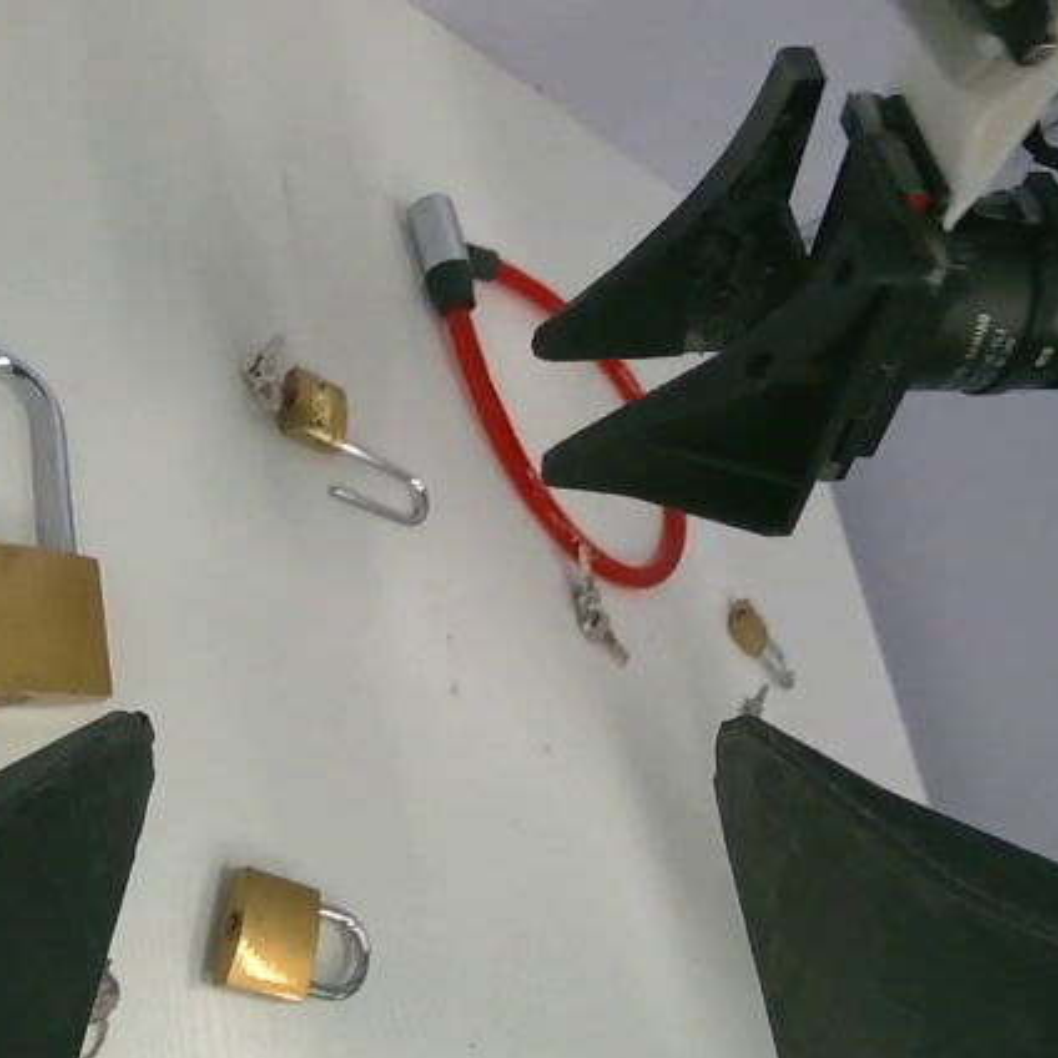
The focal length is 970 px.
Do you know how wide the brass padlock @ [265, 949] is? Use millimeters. 35mm
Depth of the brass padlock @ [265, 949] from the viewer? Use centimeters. 30.2cm
